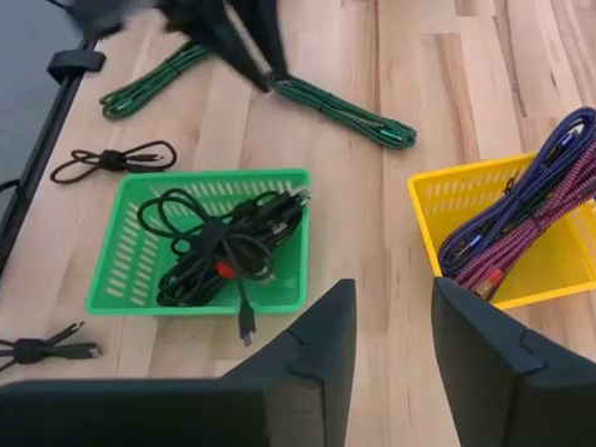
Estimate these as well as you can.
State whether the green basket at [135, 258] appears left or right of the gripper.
left
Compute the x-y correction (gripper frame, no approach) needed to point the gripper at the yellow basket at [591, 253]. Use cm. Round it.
right: 18 / down: 8
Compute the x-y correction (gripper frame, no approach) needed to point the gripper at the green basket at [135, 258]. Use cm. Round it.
left: 19 / down: 8
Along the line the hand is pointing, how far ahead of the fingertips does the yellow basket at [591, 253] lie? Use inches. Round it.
8
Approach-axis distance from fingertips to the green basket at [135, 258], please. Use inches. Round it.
8
